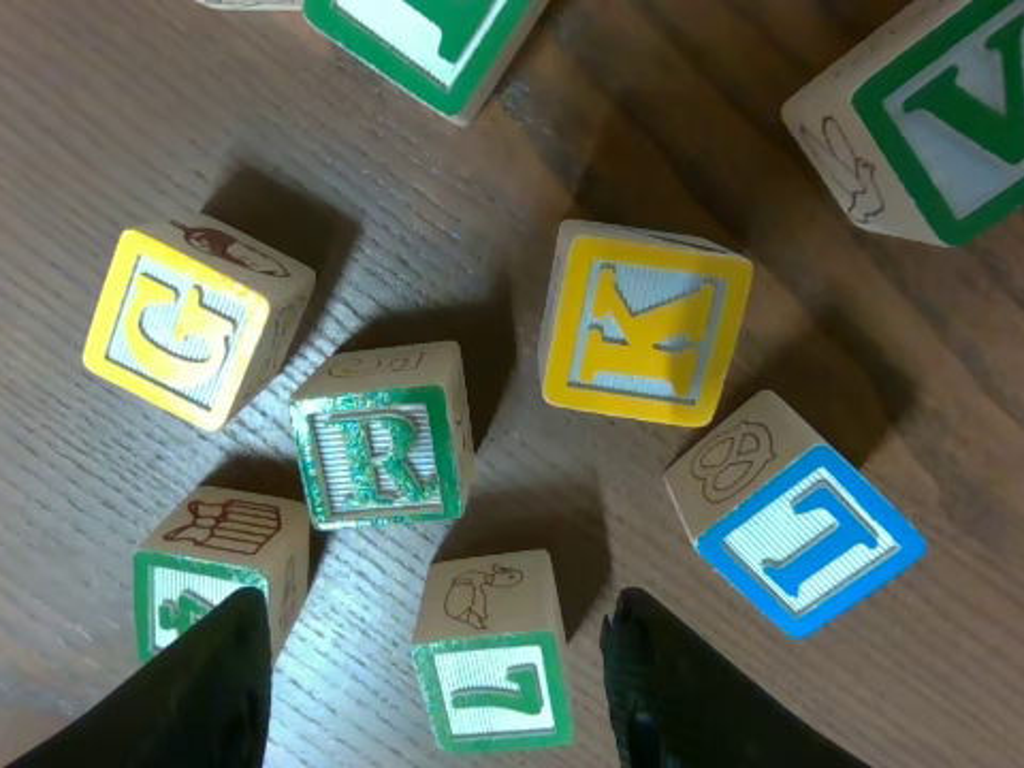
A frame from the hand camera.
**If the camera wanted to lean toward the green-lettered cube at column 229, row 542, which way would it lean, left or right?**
left

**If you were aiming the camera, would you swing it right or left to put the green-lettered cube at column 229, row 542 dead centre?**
left

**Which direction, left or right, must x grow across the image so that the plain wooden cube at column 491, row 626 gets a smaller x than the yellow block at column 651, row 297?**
right

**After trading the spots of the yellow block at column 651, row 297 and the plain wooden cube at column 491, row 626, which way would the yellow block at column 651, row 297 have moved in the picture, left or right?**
left

